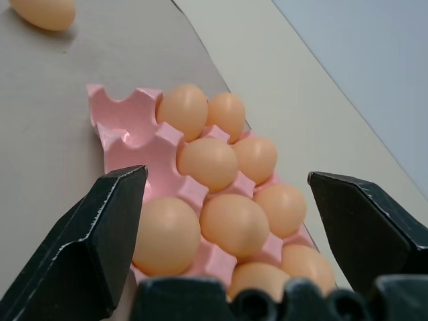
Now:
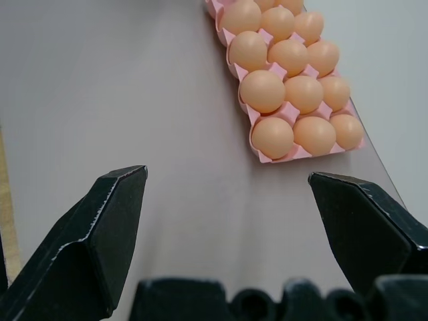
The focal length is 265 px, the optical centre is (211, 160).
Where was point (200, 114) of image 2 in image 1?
out of view
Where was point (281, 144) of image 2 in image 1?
out of view
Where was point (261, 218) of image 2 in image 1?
out of view
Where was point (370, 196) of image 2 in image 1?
on the gripper
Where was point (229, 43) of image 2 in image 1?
hidden
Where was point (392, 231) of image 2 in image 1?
on the gripper
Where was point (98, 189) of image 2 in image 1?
on the gripper
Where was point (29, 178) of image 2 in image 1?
out of view
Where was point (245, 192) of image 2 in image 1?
out of view
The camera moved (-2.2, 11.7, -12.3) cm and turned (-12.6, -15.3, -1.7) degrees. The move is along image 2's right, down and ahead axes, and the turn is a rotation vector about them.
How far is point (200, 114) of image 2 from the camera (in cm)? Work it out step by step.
In image 1: out of view, so can't triangulate
Depth ≈ 26.3 cm
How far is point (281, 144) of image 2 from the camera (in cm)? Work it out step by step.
In image 1: out of view, so can't triangulate
Depth ≈ 23.8 cm
